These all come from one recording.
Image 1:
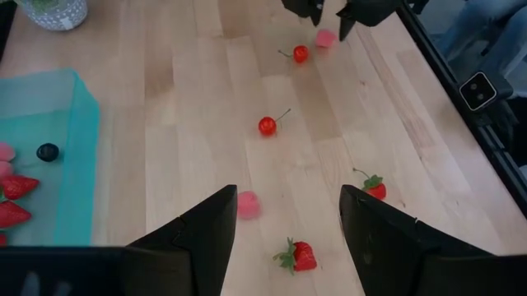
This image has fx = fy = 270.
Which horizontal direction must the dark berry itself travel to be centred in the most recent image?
right
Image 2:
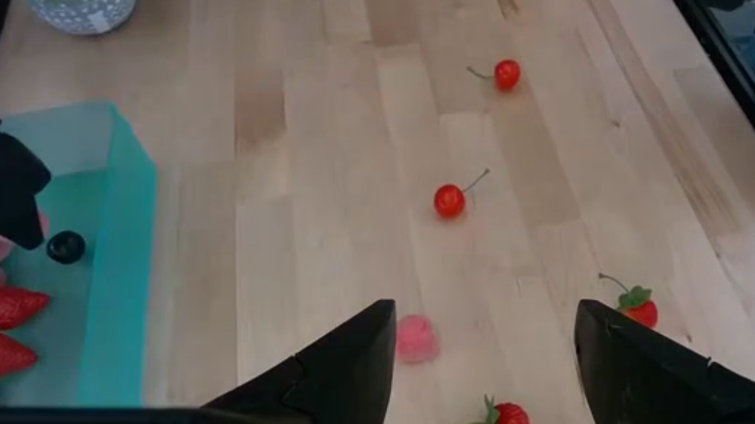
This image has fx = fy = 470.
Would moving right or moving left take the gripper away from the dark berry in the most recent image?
right
